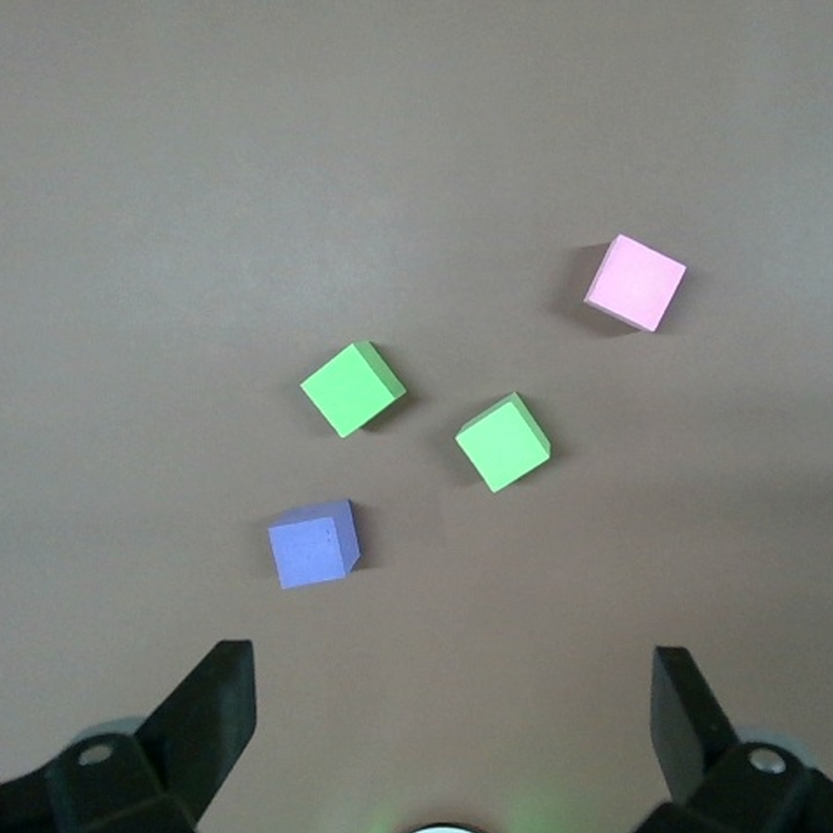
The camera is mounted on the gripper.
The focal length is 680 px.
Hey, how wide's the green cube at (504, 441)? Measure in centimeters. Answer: 6.6 centimetres
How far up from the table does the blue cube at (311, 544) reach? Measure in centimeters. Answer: 5.8 centimetres
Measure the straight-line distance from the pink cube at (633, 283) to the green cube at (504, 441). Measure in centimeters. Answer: 17.2 centimetres
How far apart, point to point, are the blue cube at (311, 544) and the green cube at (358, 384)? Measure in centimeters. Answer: 15.5 centimetres
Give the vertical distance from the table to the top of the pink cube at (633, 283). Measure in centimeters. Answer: 6.0 centimetres
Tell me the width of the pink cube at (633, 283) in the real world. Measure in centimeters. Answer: 6.6 centimetres
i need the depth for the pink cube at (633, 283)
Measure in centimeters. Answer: 56.3 centimetres
